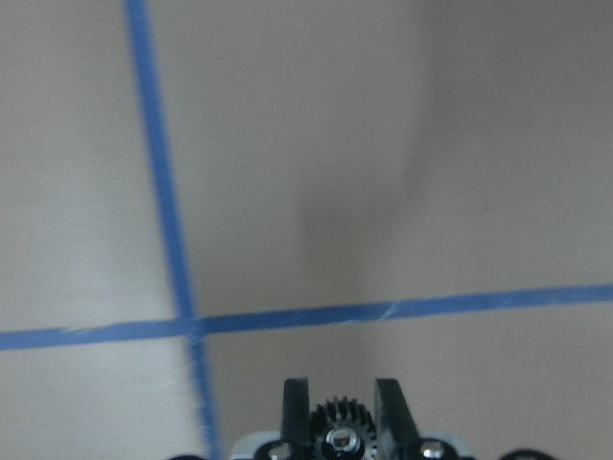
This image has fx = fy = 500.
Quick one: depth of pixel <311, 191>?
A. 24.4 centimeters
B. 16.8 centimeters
A. 24.4 centimeters
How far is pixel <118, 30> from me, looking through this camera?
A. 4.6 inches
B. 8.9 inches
B. 8.9 inches
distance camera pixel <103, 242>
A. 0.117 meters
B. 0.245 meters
B. 0.245 meters
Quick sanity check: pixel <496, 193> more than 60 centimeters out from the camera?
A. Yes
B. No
B. No
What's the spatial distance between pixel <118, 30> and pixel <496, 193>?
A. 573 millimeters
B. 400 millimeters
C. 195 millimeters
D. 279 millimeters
C. 195 millimeters
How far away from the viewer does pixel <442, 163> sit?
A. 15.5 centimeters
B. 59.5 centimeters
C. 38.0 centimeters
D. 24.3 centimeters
D. 24.3 centimeters
